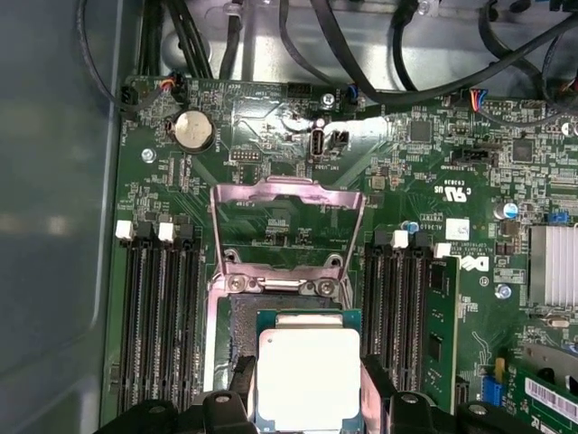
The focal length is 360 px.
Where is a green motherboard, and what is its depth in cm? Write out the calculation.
Pixel: (438, 172)
Edges: (113, 250), (528, 250)
Span in the image = 528 - 113 = 415 px
True span ≈ 22.4 cm
Distance = focal length * true span / span in the image = 360 * 22.4 / 415 = 19.4 cm
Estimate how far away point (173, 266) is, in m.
0.186
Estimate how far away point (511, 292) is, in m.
0.194
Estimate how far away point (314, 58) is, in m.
0.210
